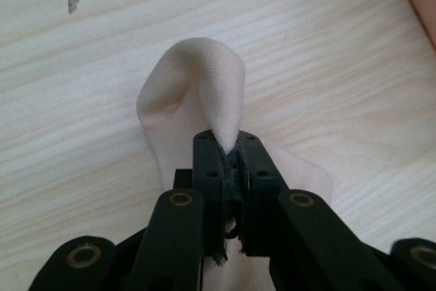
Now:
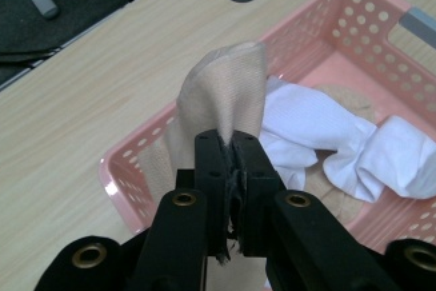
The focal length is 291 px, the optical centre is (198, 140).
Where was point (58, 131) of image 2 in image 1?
out of view
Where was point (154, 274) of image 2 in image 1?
on the gripper
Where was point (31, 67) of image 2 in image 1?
out of view
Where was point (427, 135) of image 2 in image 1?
out of view
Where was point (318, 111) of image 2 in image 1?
out of view
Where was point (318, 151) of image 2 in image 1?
out of view
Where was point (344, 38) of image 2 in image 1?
out of view
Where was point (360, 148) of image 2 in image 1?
out of view
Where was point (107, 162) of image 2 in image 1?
out of view
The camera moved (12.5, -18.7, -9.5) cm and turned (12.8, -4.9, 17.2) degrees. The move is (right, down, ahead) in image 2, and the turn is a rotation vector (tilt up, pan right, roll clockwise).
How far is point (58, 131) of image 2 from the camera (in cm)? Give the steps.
Match in image 1: out of view, so can't triangulate
Depth ≈ 33.1 cm
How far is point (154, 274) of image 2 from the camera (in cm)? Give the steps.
Match in image 1: it moves with the camera, so can't triangulate
Depth ≈ 5.1 cm
